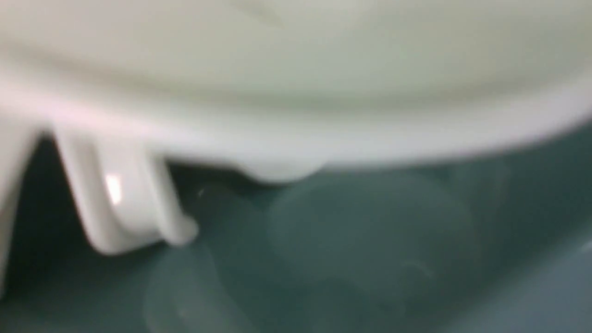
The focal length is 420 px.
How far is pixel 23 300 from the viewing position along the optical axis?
97 mm

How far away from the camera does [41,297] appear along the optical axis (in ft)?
0.32

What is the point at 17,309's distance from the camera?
97mm
